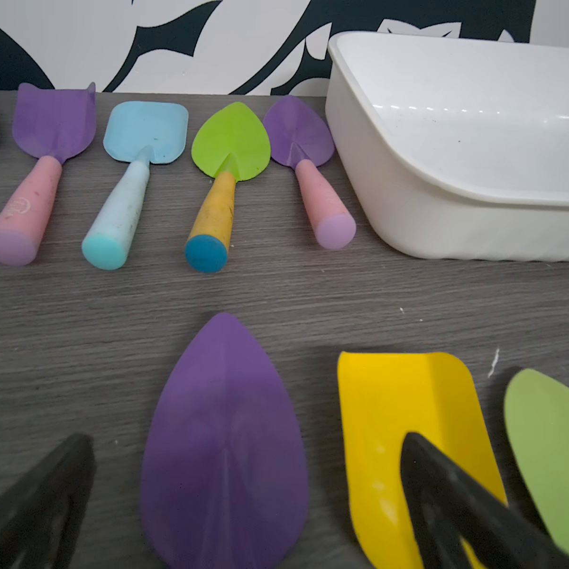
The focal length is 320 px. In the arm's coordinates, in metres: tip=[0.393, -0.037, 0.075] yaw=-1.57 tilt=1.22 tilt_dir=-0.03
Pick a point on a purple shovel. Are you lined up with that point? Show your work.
Purple shovel: pixel (225, 492)
Where the gripper would land, going straight down: (232, 491)
Gap right in the picture ≈ -0.003 m
Gap up in the picture ≈ -0.001 m
Picture right, in the arm's axes = (cos(yaw), sin(yaw)) = (cos(-1.57), sin(-1.57)) = (0.001, -1.000)
Picture up, in the arm's axes = (-sin(yaw), cos(yaw)) = (1.000, 0.001)
Move = gap right × picture right + gap up × picture up = -0.003 × (0.001, -1.000) + (-0.001) × (1.000, 0.001) = (-0.001, 0.003) m
New position = tip + move = (0.393, -0.037) + (-0.001, 0.003) = (0.392, -0.034) m
Distance to move = √((-0.001)² + 0.003²) = 0.003 m
Lined up (within 0.02 m)? 0.003 < 0.02, so yes
